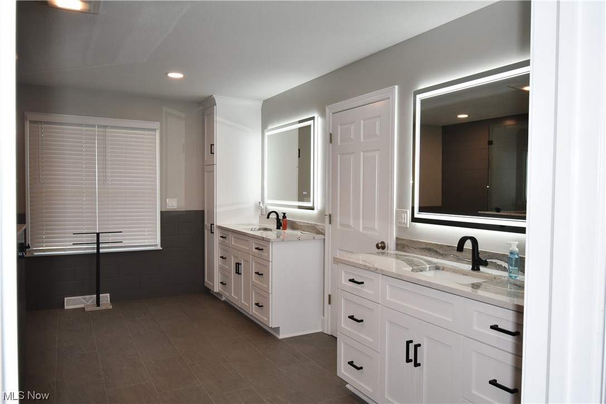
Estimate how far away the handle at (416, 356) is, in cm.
216.6
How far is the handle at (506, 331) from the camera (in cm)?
174.7
